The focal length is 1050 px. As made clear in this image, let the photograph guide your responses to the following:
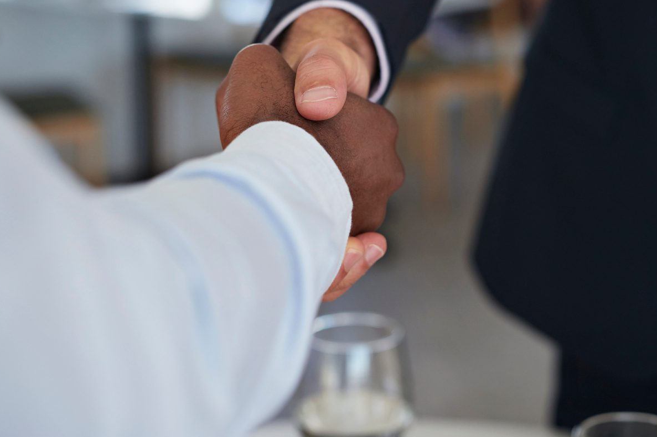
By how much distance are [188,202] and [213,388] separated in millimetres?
65

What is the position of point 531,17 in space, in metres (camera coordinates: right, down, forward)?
(1.05, -1.04, 5.32)

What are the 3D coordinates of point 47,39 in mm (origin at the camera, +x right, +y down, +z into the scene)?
(-1266, -810, 4746)

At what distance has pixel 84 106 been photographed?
13.6ft

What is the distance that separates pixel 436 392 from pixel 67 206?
2.63 metres

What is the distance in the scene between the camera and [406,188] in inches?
192

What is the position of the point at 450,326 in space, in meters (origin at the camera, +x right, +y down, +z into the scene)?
(0.39, 0.35, 3.34)

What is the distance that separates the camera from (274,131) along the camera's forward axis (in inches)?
18.1

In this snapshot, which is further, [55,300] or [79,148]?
[79,148]

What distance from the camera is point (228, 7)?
4.25 m

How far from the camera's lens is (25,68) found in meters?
4.71

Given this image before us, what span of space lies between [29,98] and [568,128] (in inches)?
134

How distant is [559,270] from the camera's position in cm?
116

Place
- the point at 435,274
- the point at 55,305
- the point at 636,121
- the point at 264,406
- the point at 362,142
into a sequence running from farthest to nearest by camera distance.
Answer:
the point at 435,274 → the point at 636,121 → the point at 362,142 → the point at 264,406 → the point at 55,305

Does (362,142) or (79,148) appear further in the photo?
(79,148)

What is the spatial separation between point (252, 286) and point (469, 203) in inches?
171

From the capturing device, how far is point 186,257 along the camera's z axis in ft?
1.11

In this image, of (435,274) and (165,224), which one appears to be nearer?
(165,224)

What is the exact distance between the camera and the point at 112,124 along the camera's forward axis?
199 inches

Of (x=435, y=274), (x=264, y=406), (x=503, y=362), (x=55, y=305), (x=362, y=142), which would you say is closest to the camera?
(x=55, y=305)

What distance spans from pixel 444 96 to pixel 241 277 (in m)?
4.39

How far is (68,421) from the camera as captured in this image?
0.30 meters

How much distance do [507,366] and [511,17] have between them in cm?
248
